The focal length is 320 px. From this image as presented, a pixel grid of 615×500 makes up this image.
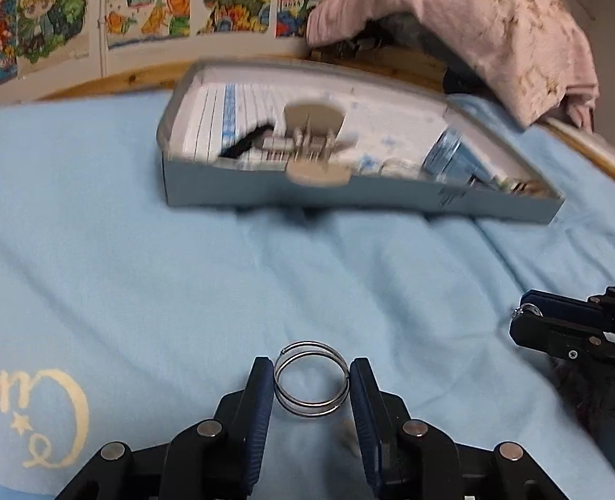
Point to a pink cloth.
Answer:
(490,29)

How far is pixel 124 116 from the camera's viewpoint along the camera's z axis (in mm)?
224

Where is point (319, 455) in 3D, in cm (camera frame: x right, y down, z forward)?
(0.4, 7.3, 9.9)

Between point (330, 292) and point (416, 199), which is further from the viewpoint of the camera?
point (416, 199)

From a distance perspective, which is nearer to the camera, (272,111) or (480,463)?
(480,463)

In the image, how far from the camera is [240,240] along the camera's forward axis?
0.177 metres

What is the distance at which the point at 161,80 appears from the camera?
2.657 ft

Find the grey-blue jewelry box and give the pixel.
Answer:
(359, 193)

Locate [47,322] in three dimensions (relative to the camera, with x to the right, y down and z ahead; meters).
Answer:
(-0.115, 0.028, 0.106)

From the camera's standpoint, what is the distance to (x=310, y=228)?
0.194m

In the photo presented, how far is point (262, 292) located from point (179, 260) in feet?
0.153

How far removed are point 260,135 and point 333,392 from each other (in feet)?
0.441

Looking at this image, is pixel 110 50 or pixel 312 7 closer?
pixel 110 50

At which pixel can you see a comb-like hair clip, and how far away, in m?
(310,143), 0.169 m

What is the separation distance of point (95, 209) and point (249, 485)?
0.168m

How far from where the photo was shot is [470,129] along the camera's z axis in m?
0.381

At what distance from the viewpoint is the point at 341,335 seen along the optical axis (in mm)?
145

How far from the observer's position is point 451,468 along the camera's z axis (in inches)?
2.24

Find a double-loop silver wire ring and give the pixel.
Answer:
[311, 387]

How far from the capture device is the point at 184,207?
184mm

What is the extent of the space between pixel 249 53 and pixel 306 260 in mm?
1018
